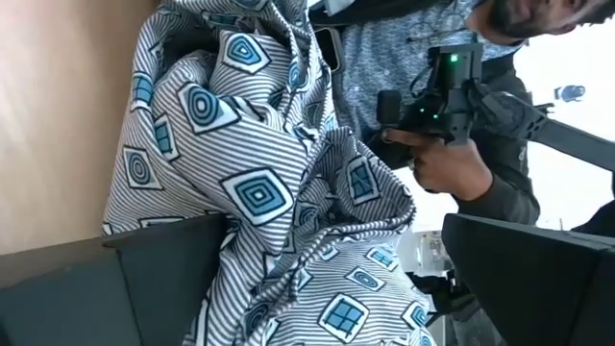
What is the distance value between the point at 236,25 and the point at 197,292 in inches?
4.09

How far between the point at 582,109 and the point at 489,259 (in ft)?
5.054

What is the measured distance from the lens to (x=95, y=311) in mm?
48

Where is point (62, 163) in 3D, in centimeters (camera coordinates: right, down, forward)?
(-9.5, -0.5, 11.8)

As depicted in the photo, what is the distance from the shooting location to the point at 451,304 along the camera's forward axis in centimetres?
55.0

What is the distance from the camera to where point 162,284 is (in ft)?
0.211

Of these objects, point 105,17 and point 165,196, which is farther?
point 105,17

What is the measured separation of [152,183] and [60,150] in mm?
48

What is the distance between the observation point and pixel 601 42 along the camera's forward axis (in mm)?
1127

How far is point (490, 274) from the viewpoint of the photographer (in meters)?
0.084

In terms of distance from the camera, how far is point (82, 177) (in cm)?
12.3

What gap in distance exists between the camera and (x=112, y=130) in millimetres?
138

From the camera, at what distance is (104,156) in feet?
0.435

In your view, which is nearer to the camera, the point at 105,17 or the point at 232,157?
the point at 232,157

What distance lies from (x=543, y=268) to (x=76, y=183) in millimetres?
154

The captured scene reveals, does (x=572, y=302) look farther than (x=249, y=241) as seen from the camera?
No

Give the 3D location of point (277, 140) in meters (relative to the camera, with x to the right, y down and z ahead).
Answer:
(-0.010, -0.011, 0.096)

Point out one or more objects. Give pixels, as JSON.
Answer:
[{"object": "controller", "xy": [447, 86]}]
